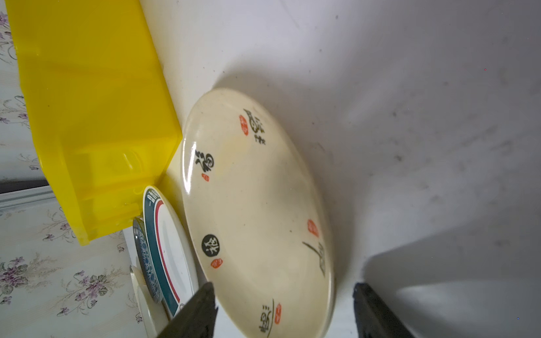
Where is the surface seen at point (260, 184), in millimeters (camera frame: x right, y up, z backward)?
(-5, -8, -128)

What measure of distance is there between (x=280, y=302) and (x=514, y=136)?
0.130 m

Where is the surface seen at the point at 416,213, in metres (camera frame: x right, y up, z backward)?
(0.051, -0.015, -0.074)

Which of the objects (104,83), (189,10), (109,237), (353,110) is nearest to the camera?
(353,110)

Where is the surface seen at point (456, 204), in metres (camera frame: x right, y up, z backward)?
(0.057, -0.010, -0.065)

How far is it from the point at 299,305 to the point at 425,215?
0.268 feet

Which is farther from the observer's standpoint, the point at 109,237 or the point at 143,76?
the point at 109,237

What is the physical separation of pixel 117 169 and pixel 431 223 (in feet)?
0.799

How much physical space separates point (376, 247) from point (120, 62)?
0.789 ft

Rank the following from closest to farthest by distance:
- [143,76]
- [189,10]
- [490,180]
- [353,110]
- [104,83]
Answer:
[490,180], [353,110], [189,10], [104,83], [143,76]

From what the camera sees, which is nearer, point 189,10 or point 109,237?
point 189,10

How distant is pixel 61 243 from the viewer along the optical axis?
2.468ft

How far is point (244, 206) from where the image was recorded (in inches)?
5.84

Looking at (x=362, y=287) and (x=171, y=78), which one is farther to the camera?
(x=171, y=78)

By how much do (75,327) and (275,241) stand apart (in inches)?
35.35

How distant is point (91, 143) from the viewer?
6.65 inches

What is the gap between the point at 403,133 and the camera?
0.072 meters

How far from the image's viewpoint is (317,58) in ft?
0.296

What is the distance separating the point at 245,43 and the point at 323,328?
0.451ft

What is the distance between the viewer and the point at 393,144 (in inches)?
2.95

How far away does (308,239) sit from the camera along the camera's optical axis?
4.20 inches

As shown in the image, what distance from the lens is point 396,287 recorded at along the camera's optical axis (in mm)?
84

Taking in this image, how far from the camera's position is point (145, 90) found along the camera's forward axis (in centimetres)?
21.0
